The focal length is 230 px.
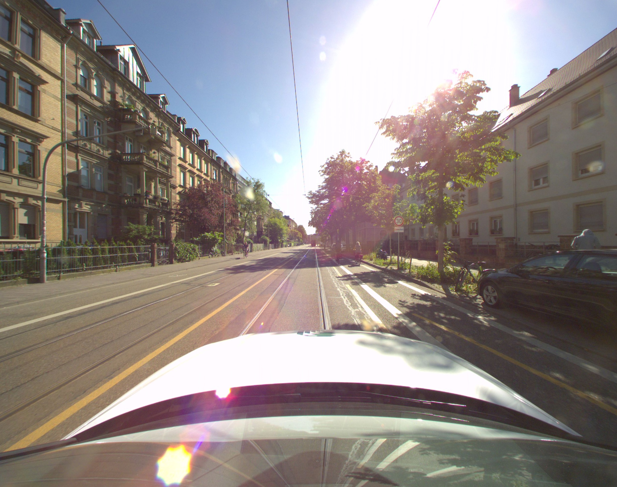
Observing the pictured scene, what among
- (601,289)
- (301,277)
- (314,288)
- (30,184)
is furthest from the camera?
(30,184)

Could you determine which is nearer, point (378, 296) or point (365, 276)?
point (378, 296)

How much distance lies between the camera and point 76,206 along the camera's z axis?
646 inches

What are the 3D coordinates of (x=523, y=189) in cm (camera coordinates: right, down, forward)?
(1527, -377, 1677)

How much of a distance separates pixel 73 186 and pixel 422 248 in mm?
26936

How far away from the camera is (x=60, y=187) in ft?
50.0

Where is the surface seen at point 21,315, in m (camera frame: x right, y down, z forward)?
(-6.47, 1.62, 5.12)

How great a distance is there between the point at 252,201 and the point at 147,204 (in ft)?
80.8

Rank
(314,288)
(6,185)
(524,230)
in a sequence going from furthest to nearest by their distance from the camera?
(524,230) > (6,185) > (314,288)

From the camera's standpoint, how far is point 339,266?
15452 mm

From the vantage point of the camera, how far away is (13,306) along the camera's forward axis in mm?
6134

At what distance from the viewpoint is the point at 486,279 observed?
5.88m

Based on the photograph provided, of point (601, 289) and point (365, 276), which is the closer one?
point (601, 289)

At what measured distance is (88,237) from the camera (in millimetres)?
17429

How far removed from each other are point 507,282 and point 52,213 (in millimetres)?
23189

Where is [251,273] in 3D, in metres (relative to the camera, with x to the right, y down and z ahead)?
(-3.15, 1.60, 11.76)

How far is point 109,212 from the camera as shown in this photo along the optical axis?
62.3 ft

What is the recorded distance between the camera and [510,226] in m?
17.9

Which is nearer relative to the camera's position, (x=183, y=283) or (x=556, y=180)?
(x=183, y=283)

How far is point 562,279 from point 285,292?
617 cm

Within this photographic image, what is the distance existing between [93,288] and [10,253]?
10.9 ft

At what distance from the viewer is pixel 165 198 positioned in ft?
75.0

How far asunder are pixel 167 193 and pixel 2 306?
19655 millimetres
